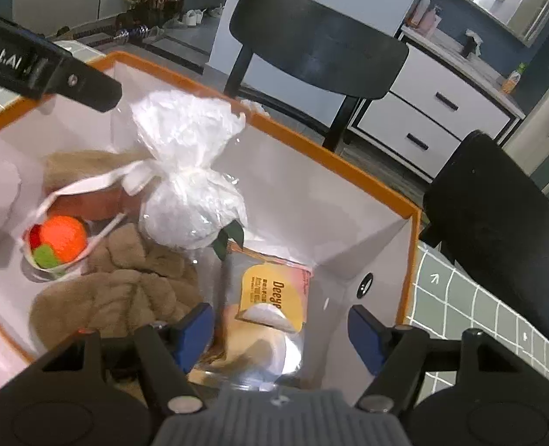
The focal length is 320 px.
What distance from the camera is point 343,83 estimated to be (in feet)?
2.31

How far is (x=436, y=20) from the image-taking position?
149.7cm

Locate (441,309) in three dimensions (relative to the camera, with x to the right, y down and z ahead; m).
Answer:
(0.190, 0.098, 0.328)

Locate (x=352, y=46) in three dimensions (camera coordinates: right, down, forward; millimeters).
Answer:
(173, -401, 645)

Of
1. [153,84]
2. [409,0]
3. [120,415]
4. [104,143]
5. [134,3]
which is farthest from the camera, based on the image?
[134,3]

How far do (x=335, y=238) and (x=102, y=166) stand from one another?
20.6 cm

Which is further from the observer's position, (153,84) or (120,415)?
(153,84)

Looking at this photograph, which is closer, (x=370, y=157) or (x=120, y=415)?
(x=120, y=415)

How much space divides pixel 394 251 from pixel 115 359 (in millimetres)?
204

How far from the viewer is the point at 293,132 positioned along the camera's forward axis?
0.23 metres

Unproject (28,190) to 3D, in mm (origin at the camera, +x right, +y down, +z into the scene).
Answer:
(-217, -30, 226)

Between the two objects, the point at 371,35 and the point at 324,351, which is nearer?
the point at 324,351

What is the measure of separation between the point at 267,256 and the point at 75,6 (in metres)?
2.58

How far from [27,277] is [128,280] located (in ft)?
0.36

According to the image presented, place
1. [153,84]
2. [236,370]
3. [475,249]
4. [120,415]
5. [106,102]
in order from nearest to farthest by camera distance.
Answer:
[120,415] < [106,102] < [236,370] < [153,84] < [475,249]

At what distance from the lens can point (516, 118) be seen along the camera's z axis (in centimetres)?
128.3

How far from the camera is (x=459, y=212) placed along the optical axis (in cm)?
44.8

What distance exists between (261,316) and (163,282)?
0.220 feet

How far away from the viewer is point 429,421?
45 millimetres

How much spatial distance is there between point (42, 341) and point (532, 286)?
620mm

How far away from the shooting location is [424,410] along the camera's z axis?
4.9 centimetres

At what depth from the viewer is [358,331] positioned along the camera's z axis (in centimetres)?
11.7

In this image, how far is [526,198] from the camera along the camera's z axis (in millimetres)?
394
